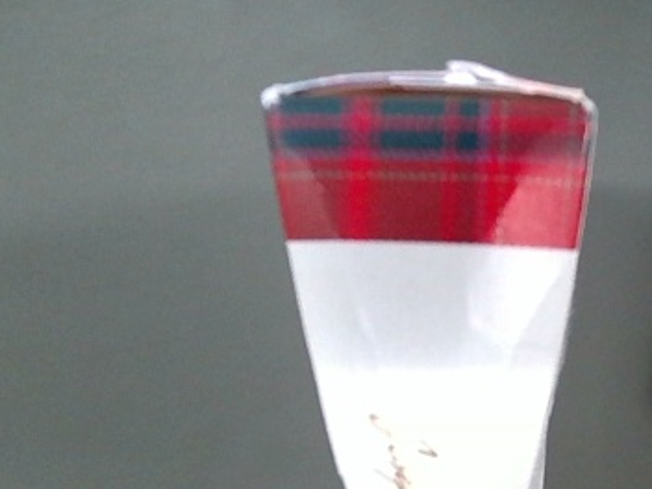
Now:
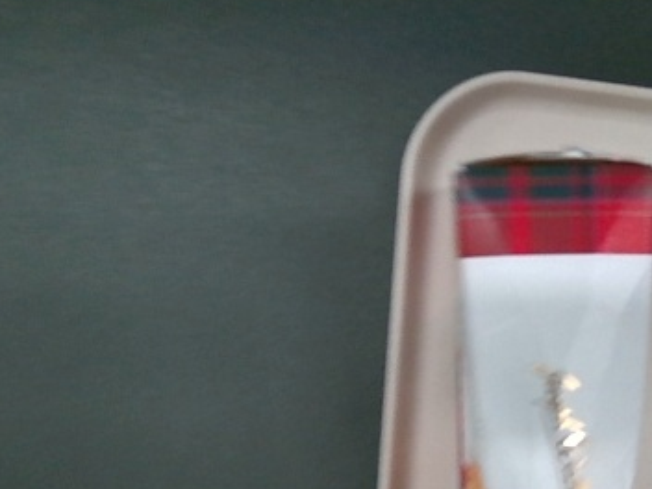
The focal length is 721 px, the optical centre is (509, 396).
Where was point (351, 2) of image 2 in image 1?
out of view
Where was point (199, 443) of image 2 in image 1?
hidden
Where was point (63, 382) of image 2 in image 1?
hidden
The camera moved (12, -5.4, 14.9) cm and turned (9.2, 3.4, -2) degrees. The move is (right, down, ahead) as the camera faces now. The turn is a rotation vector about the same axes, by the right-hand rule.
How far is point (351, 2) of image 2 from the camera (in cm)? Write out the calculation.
In image 1: out of view, so can't triangulate
Estimated depth ≈ 22.6 cm
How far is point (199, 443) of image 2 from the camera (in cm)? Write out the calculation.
In image 1: hidden, so can't triangulate
Estimated depth ≈ 25.4 cm
